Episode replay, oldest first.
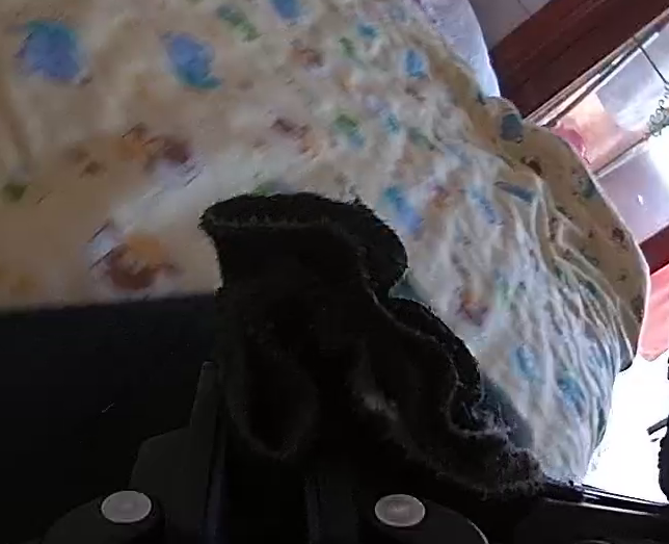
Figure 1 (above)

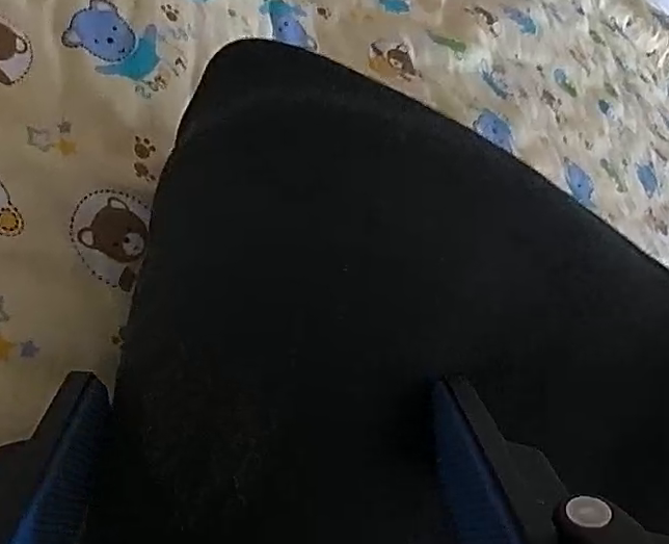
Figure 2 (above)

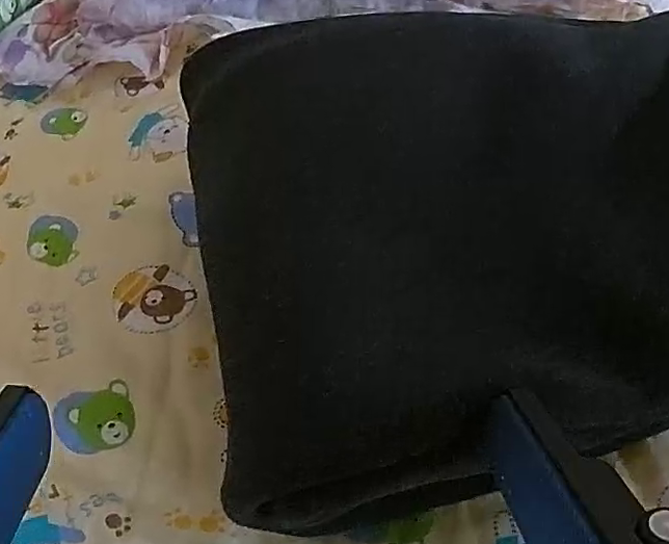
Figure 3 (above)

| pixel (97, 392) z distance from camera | 19.4 cm |
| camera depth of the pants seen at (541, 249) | 15.2 cm |
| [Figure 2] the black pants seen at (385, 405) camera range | 11.9 cm |
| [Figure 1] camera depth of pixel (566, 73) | 186.7 cm |
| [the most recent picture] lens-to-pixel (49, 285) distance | 22.4 cm |
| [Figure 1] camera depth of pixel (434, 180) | 39.7 cm |
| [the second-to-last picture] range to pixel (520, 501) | 8.4 cm |
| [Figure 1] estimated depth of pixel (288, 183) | 26.7 cm |
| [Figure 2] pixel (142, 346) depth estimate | 11.9 cm |
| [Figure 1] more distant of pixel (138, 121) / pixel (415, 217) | pixel (415, 217) |
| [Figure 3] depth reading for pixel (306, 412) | 12.9 cm |
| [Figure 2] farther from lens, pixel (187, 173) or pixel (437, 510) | pixel (187, 173) |
